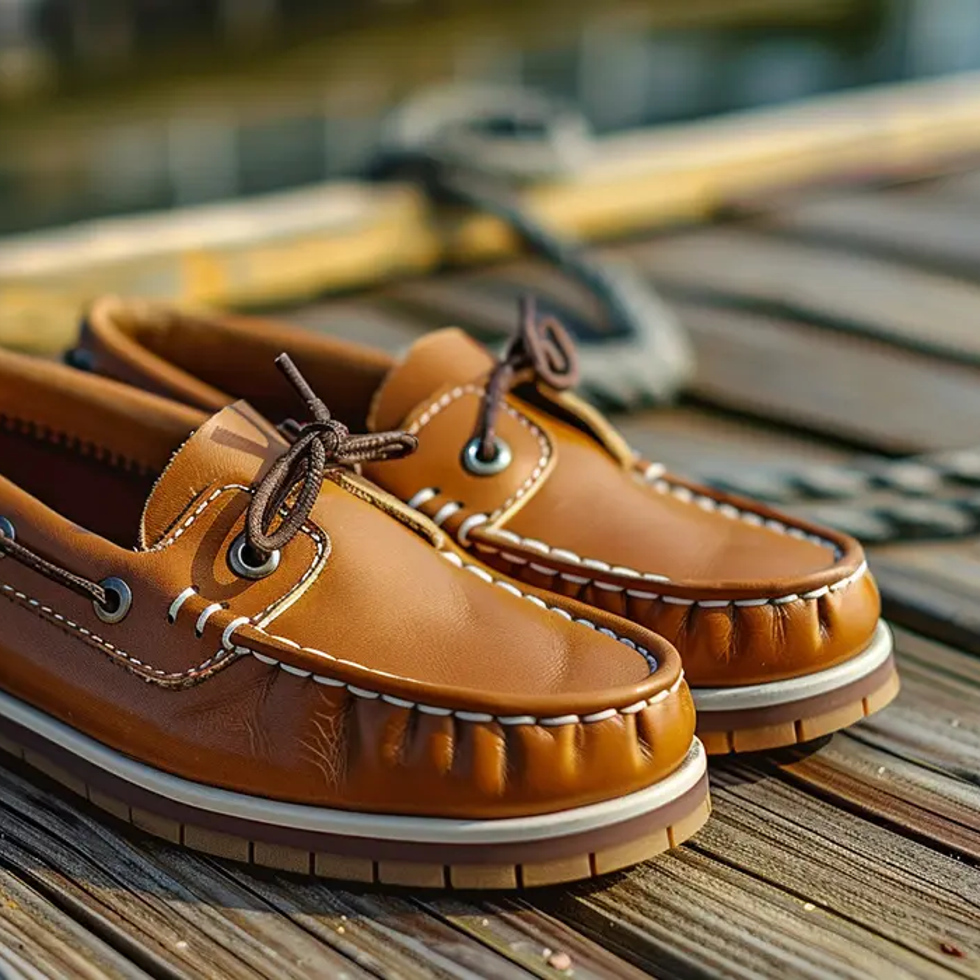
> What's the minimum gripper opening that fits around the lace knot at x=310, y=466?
around 4.0 cm
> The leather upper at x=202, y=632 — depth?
around 62.9 cm
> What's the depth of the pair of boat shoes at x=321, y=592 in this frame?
around 63.3 cm
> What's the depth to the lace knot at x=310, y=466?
around 64.0 cm
